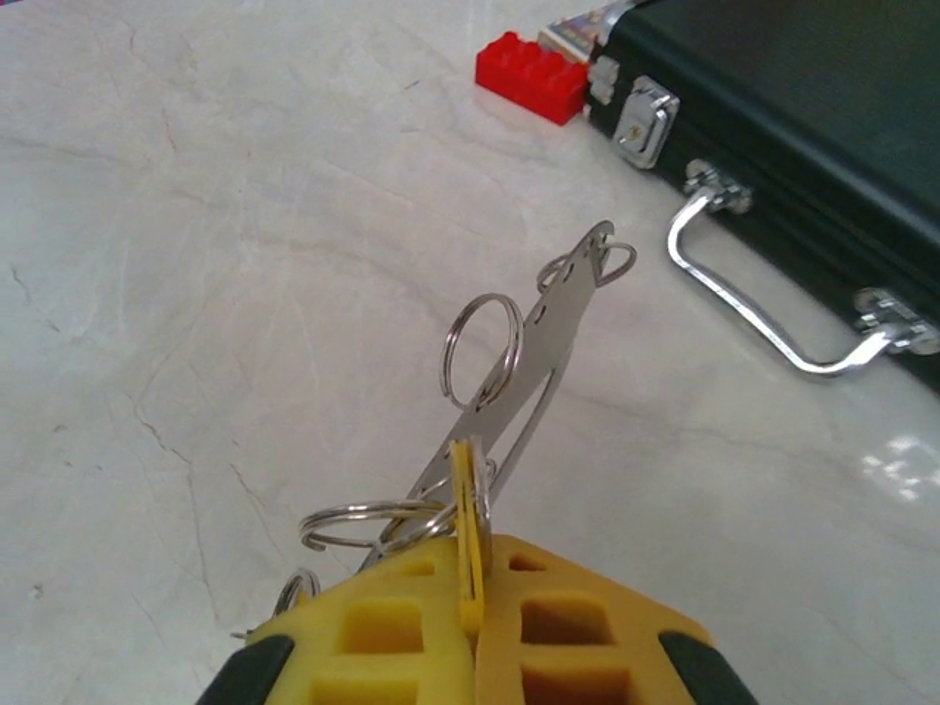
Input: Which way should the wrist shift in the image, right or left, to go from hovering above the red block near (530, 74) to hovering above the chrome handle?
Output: right
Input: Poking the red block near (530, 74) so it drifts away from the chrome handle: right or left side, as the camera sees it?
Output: right
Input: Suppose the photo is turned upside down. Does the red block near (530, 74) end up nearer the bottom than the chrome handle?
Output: yes
